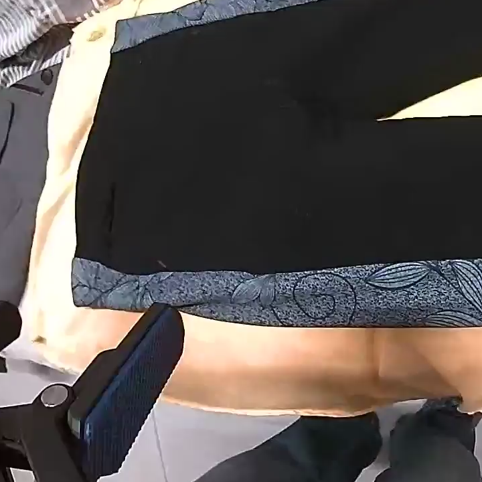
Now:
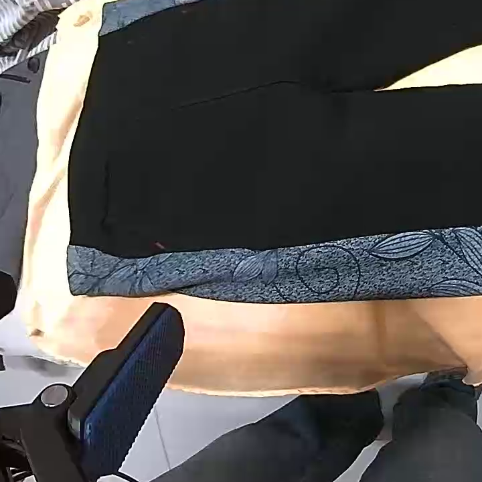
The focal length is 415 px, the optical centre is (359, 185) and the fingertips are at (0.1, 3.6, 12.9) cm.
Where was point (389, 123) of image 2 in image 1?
[391, 153]
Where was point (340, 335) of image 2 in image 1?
[335, 360]
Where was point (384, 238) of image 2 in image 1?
[381, 268]
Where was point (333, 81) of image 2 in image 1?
[337, 108]
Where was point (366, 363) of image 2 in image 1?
[361, 388]
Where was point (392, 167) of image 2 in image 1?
[392, 197]
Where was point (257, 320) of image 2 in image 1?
[255, 341]
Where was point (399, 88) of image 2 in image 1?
[402, 118]
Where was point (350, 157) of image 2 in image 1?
[350, 186]
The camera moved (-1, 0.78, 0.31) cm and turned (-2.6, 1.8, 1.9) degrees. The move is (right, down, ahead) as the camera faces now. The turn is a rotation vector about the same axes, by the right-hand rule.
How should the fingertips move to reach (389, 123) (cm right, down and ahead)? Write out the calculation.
Match in image 1: (391, 153)
Lens distortion: too large to triangulate
Depth by eye ≈ 32.1 cm
Right of the camera = (x - centre x) · depth / focal length = (389 - 359) · 32.1 / 415 = 2.3 cm
Down from the camera = (y - centre y) · depth / focal length = (123 - 185) · 32.1 / 415 = -4.8 cm
Offset = (right, down, depth) - fingertips = (2.3, -4.8, 32.1) - (0.1, 3.6, 12.9) = (2.2, -8.4, 19.2) cm
Would the fingertips close on that exact spot? no
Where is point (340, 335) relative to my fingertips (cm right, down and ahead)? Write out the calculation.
Match in image 1: (335, 360)
Lens distortion: significant, but it mostly cancels in the depth
With the camera's turn undone = (335, 360) rotated by (2.6, -1.8, -1.9) degrees = (328, 339)
Parallax in x = 328 - 340 = -12 px
Pixels from centre = 328 - 359 = -31 px
Depth = (focal length · move right - pixels from centre · move ahead) / parallax = (415 · (-1) - (-31) · 0.31) / (-12) = (-415 - (-9.61)) / (-12) = -405.39 / (-12) = 33.8 cm
Right of the camera ≈ -1.6 cm
Down from the camera ≈ 12.8 cm
Offset = (right, down, depth) - fingertips = (-1.6, 12.8, 33.8) - (0.1, 3.6, 12.9) = (-1.7, 9.2, 20.9) cm
Would the fingertips close on that exact spot? no
